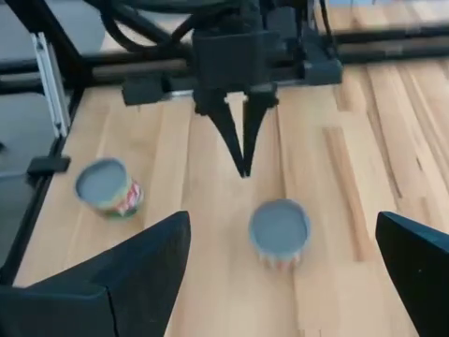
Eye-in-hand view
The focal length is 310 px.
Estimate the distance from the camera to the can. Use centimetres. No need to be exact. 32
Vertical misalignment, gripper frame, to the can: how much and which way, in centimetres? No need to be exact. 11 down
